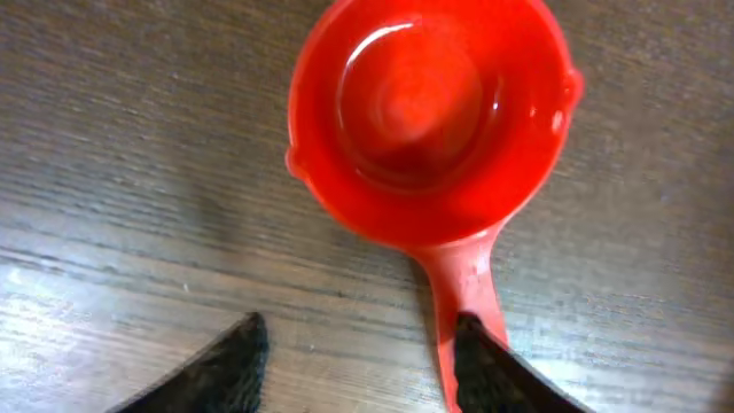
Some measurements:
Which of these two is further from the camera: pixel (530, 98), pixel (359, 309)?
Farther: pixel (359, 309)
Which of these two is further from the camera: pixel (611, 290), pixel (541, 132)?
Farther: pixel (611, 290)
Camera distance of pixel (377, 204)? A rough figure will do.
Estimated at 10 centimetres.
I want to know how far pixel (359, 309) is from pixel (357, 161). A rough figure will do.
My estimate is 5 centimetres.
